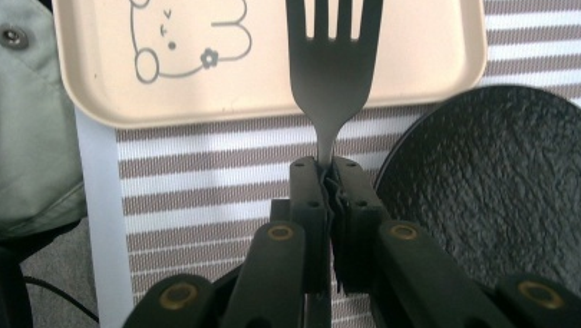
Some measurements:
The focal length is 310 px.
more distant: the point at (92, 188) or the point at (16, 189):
the point at (16, 189)
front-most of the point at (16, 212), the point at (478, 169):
the point at (478, 169)
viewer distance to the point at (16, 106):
23.2 cm
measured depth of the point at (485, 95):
20.3 cm
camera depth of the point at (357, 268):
7.7 cm
